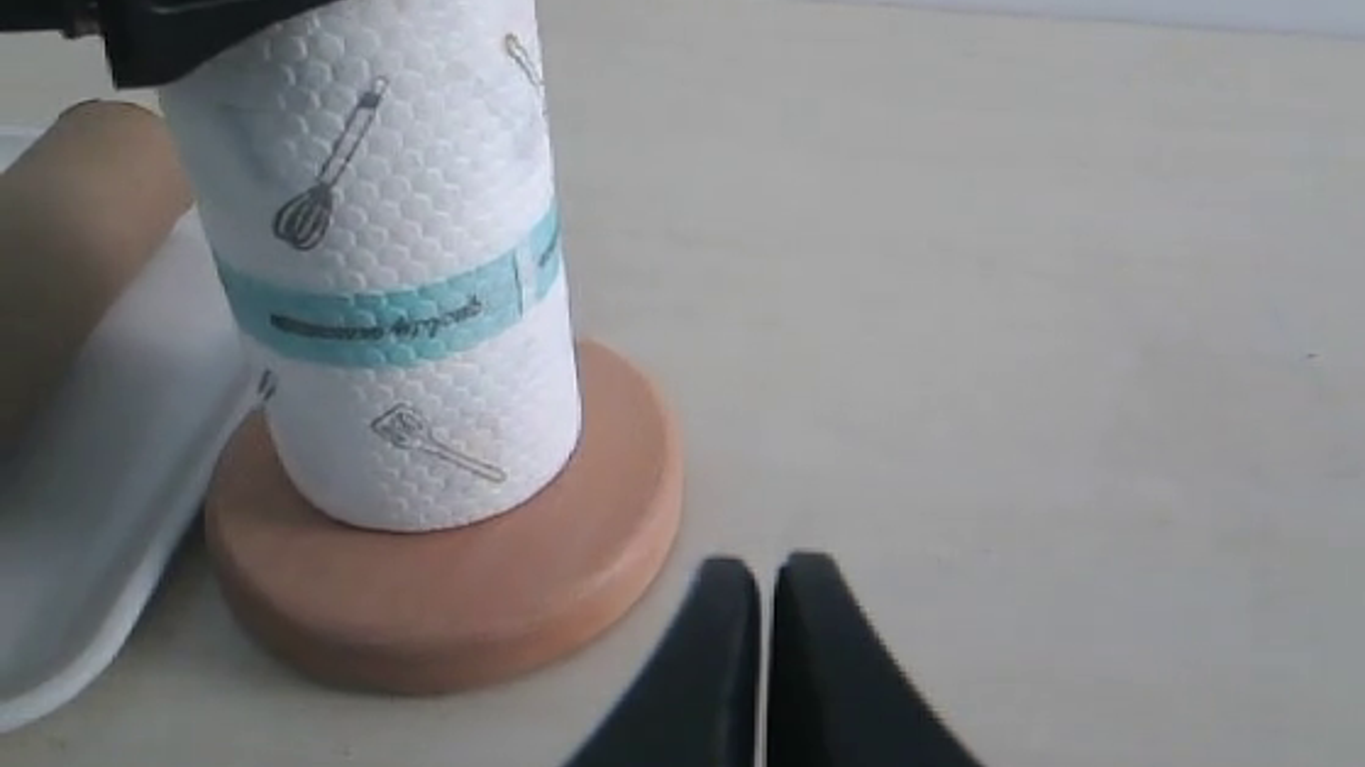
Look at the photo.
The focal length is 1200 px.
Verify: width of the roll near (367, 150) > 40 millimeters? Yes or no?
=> yes
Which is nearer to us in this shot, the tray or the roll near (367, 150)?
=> The closer one is the roll.
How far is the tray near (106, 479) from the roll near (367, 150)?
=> That's roughly 185 millimeters.
